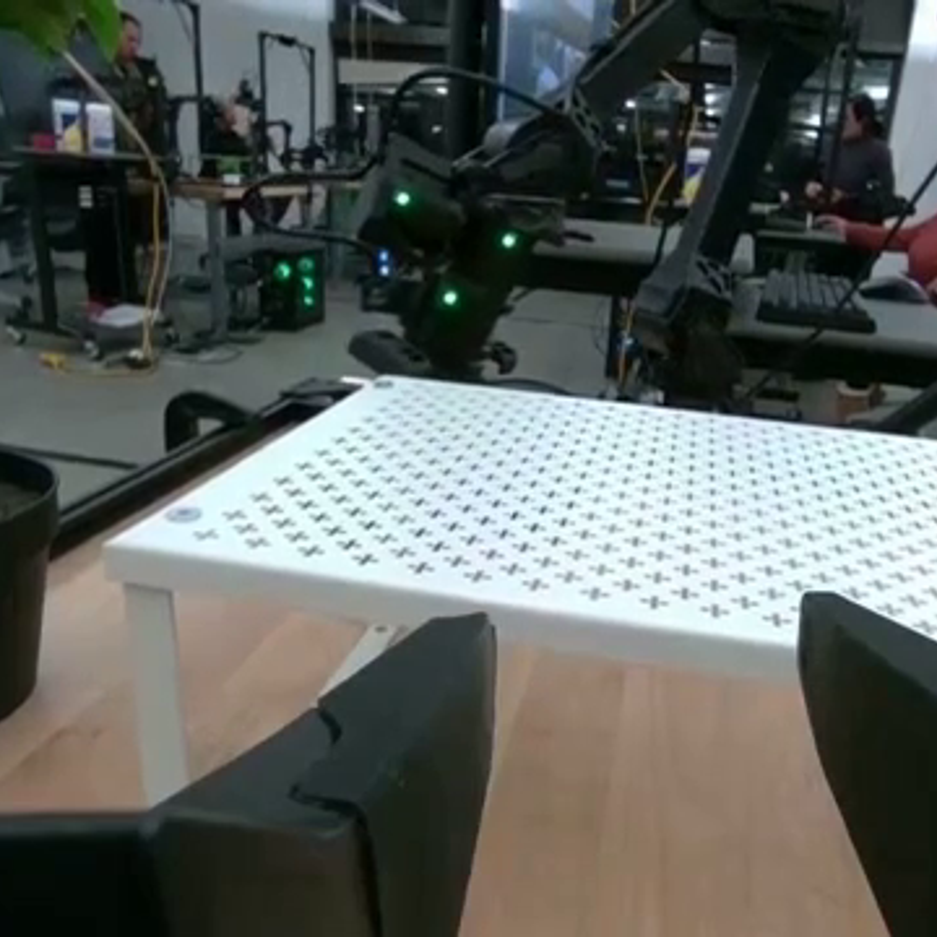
Q: Distance from the jaw tips to the white board at (711, 532) along the approach axis? (in m) A rough figure will do. Answer in a sentence.
A: Only counting the approach direction, the white board at (711, 532) is forward of the fingertip plane by 0.16 meters.
Q: With respect to the gripper, is the white board at (711, 532) located on the left or on the right? Answer in a sentence.
A: To bring the tool in line with the white board at (711, 532), nudge it right.
